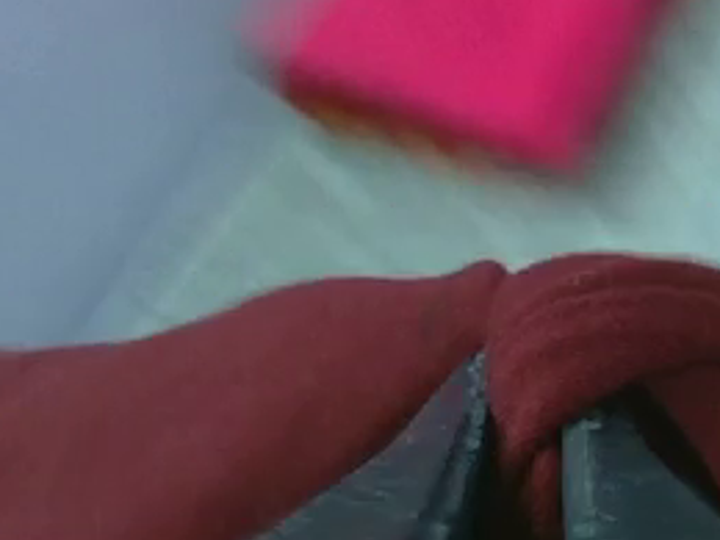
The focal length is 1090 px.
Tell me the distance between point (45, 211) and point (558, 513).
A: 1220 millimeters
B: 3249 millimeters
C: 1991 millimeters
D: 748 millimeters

D: 748 millimeters

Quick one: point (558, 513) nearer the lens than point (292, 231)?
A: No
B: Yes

B: Yes

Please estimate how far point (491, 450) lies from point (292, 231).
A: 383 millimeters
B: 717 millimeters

B: 717 millimeters

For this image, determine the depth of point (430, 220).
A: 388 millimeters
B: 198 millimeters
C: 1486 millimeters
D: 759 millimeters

D: 759 millimeters

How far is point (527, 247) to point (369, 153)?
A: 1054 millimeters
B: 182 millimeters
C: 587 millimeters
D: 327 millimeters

B: 182 millimeters

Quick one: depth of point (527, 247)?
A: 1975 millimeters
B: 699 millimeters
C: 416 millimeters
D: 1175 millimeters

B: 699 millimeters

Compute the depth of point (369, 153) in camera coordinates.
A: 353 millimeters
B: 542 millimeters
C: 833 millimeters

C: 833 millimeters

